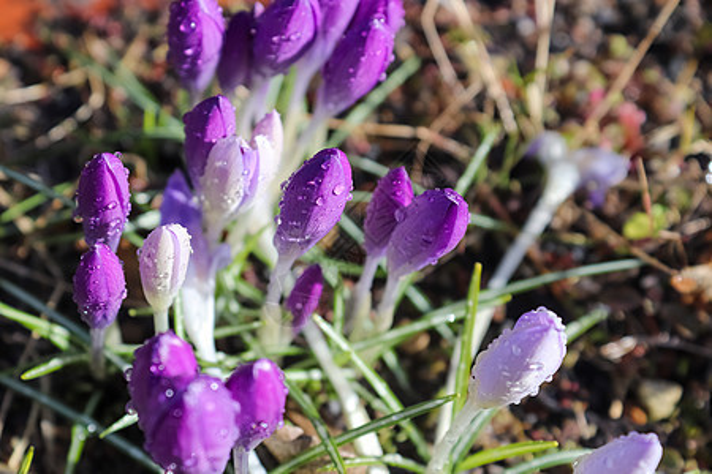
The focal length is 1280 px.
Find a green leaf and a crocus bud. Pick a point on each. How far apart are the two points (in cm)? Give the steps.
Green leaf: at (53, 365), depth ≈ 39.8 cm
Crocus bud: at (312, 203), depth ≈ 35.2 cm
Gap across the image ≈ 9.6 cm
Depth gap = 39.8 − 35.2 = 4.6 cm
Distance = √(gap across the image² + depth gap²) = √(9.6² + 4.6²) = 10.6 cm
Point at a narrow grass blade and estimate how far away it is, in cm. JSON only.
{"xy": [467, 340], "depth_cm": 38.2}
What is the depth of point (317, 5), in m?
0.400
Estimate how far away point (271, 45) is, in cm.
40.0
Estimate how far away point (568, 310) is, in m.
0.485
